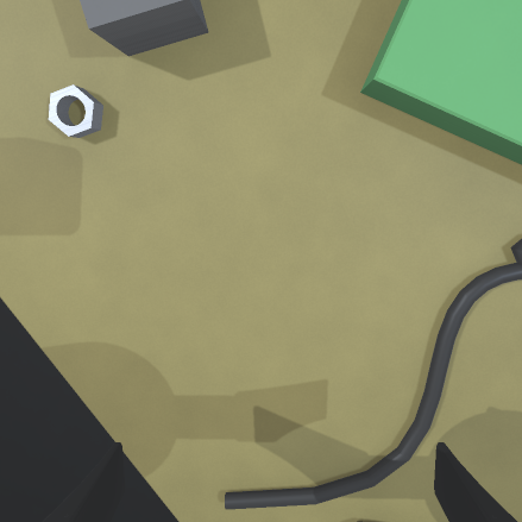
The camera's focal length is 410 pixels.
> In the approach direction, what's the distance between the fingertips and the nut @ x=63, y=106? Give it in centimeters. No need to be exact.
4 cm
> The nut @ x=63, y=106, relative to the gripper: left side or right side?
Left
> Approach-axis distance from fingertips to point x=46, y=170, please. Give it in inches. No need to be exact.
2 in
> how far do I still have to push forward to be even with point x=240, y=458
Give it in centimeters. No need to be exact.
5 cm
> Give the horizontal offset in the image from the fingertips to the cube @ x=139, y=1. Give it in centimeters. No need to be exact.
Left by 4 cm
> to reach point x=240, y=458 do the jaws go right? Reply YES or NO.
NO
